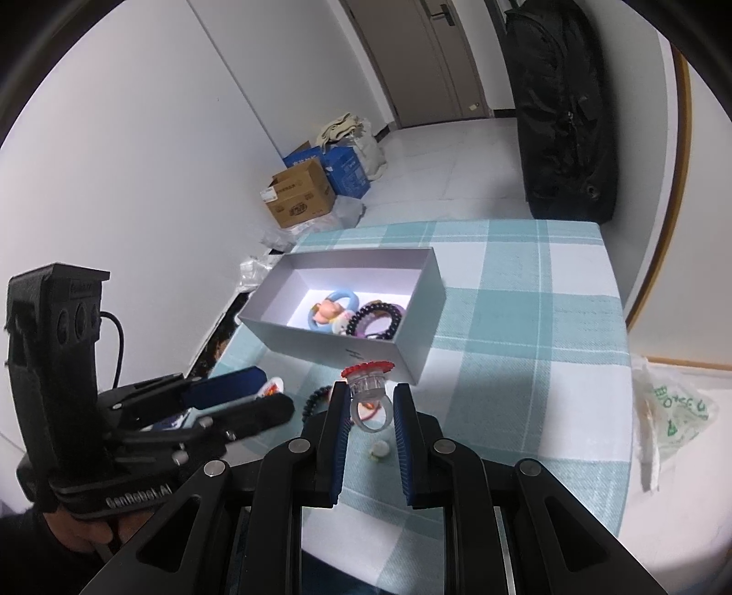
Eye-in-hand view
Q: Looking at this photo, would you say the point at column 536, row 110 is nearer to the camera than the box at column 339, row 341?
A: No.
Q: Looking at this photo, would you say the point at column 219, row 282 is nearer to the camera than the point at column 290, row 303?
A: No.
Q: Looking at this photo, would you say the point at column 315, row 113 is nearer to the camera than the point at column 397, row 159?
A: Yes.
